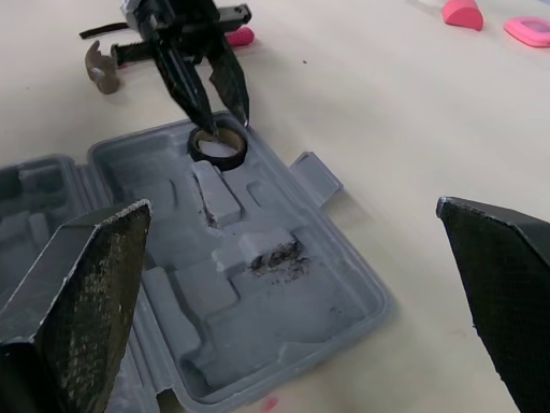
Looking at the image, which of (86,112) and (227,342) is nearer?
(227,342)

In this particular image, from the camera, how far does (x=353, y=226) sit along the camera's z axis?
28.1 centimetres

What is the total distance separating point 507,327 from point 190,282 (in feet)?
0.586

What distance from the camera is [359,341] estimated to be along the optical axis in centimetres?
22.6

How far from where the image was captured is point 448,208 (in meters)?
0.097

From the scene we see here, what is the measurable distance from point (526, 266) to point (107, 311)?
7.3 centimetres

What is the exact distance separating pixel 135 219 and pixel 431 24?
21.72 inches

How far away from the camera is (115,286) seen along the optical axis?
0.258ft

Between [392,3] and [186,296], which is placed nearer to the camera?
[186,296]

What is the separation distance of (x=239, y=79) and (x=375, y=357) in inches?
7.97

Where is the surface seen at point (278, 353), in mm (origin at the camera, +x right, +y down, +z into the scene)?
(2, 73, 212)

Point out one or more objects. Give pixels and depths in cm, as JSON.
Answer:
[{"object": "brown-headed hammer", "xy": [101, 67], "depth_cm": 37.1}, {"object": "black tape roll", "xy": [217, 158], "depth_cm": 28.7}]

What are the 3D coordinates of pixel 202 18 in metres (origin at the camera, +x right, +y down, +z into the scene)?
(-0.049, -0.126, 0.274)

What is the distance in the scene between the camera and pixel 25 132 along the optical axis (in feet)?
1.063

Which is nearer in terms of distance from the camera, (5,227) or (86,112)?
(5,227)

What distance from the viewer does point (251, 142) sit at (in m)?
0.307

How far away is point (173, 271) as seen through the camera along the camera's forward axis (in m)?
0.237

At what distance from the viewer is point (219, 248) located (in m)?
0.247
